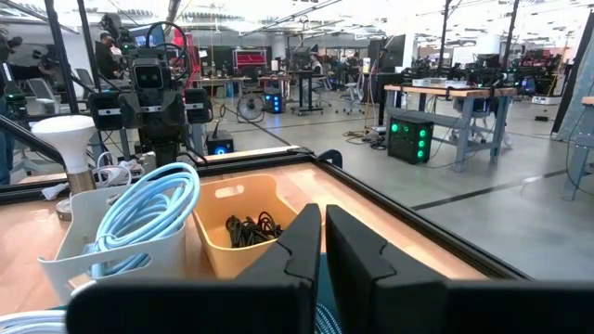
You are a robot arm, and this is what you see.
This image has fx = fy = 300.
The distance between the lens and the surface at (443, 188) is 108.4 inches.
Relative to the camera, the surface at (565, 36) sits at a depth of 179.5 inches.
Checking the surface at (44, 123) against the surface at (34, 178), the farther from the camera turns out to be the surface at (34, 178).
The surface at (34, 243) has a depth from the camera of 18.2 inches.
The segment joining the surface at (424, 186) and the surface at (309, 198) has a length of 99.7 inches.
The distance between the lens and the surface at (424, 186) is 111.8 inches.
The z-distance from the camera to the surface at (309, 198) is 23.9 inches.
